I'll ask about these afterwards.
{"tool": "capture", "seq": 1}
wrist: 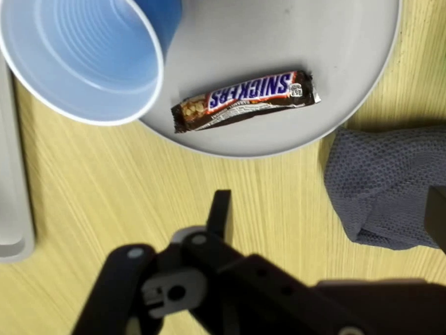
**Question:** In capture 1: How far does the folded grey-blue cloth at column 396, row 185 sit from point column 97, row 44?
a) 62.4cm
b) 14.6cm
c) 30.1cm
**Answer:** c

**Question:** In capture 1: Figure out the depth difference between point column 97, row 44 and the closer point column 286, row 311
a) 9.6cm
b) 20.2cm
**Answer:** b

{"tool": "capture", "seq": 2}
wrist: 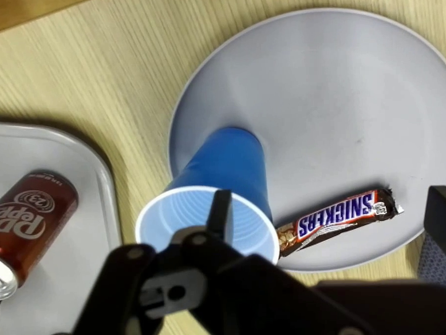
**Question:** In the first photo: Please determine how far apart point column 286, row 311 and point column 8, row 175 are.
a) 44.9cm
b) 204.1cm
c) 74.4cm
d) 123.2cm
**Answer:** a

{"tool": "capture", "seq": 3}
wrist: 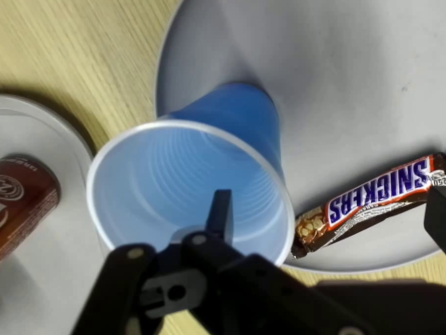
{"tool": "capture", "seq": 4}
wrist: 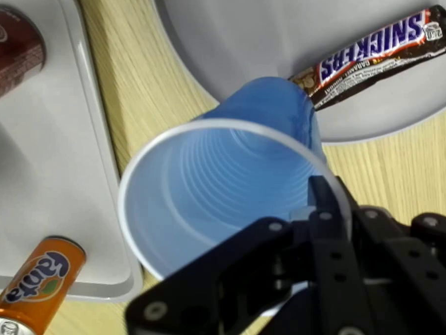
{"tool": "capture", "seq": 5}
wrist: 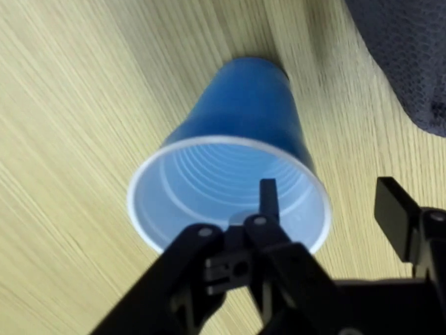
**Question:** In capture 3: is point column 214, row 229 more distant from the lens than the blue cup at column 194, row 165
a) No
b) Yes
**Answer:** a

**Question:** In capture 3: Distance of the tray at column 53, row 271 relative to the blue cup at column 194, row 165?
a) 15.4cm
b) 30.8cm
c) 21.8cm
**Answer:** c

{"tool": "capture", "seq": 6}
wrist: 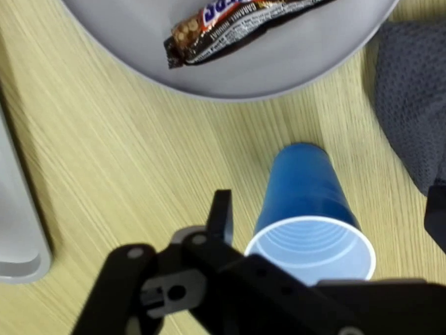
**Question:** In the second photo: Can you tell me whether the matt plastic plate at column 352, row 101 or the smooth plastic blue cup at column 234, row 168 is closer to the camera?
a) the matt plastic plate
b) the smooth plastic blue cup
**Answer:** b

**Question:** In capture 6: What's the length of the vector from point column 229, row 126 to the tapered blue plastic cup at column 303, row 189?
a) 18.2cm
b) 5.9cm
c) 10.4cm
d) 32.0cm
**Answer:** c

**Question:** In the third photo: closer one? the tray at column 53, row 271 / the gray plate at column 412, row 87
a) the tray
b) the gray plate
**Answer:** b

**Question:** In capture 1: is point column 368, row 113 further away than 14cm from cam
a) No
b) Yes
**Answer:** b

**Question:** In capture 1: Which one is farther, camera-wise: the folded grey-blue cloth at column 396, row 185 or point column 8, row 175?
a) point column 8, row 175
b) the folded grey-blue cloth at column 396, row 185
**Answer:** a

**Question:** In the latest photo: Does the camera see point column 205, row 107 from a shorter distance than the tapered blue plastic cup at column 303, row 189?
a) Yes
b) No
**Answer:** b

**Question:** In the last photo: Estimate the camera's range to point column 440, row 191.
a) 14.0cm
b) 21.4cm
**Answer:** a

